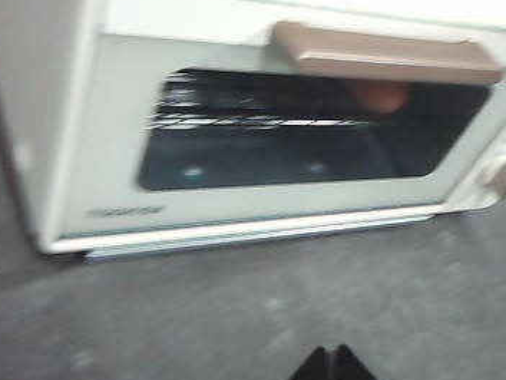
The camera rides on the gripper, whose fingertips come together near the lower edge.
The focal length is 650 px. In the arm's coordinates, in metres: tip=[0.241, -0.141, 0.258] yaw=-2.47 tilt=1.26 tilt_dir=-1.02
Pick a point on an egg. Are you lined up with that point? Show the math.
Egg: at (379, 96)
Where the gripper would land if lowered vertically: below the picture
Error right in the picture ≈ 0.057 m
Error up in the picture ≈ 0.260 m
Picture right, in the arm's axes = (cos(yaw), sin(yaw)) = (cos(-2.47), sin(-2.47)) = (-0.783, -0.622)
Picture up, in the arm's axes = (-sin(yaw), cos(yaw)) = (0.622, -0.783)
Move = error right × picture right + error up × picture up = 0.057 × (-0.783, -0.622) + 0.260 × (0.622, -0.783) = (0.117, -0.239) m
Goal = tip + move = (0.241, -0.141) + (0.117, -0.239) = (0.358, -0.380) m
Distance to move = √(0.117² + (-0.239)²) = 0.266 m
Lined up (within 0.02 m)? 0.266 ≥ 0.02, so no
